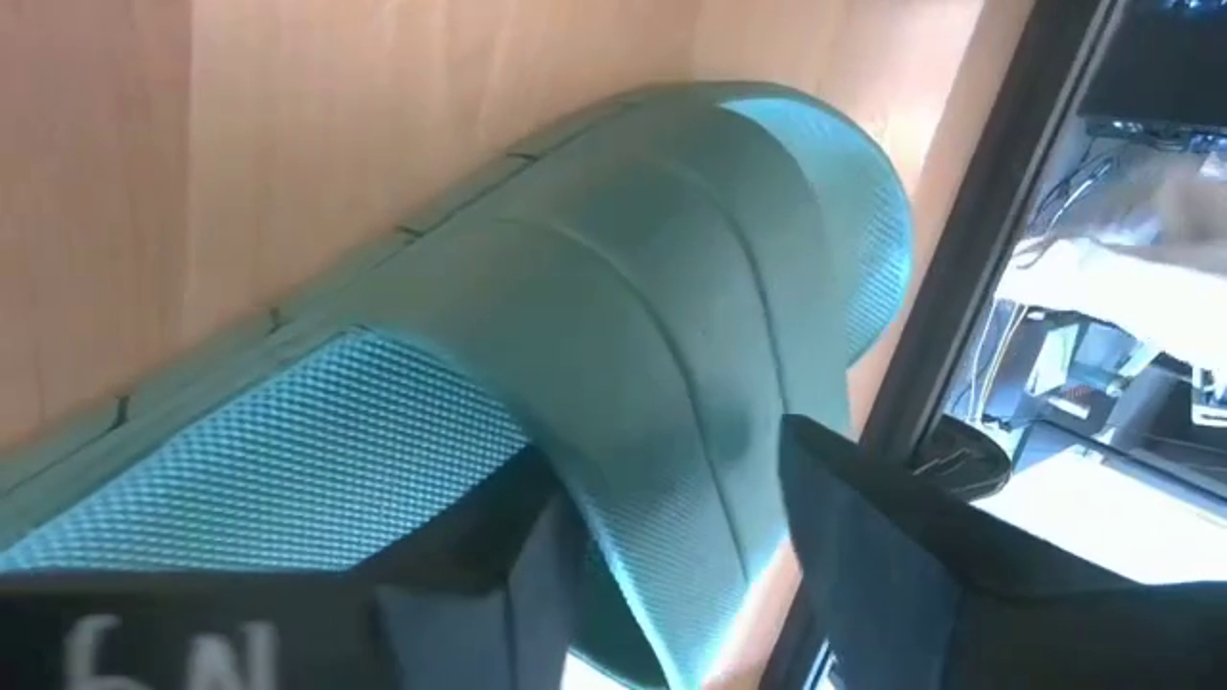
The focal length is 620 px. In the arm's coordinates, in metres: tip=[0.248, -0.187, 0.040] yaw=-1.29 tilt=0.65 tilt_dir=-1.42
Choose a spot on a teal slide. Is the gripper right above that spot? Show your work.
Teal slide: at (652, 365)
Spot straight below the gripper: (674, 450)
Gap right in the picture ≈ -0.006 m
Gap up in the picture ≈ 0.019 m
Picture right, in the arm's axes = (cos(yaw), sin(yaw)) = (cos(-1.29), sin(-1.29)) = (0.277, -0.961)
Picture up, in the arm's axes = (-sin(yaw), cos(yaw)) = (0.961, 0.277)
Move = gap right × picture right + gap up × picture up = -0.006 × (0.277, -0.961) + 0.019 × (0.961, 0.277) = (0.017, 0.011) m
New position = tip + move = (0.248, -0.187) + (0.017, 0.011) = (0.265, -0.176) m
Length of the move = √(0.017² + 0.011²) = 0.02025 m
Lined up (within 0.02 m)? 0.02025 ≥ 0.02, so no
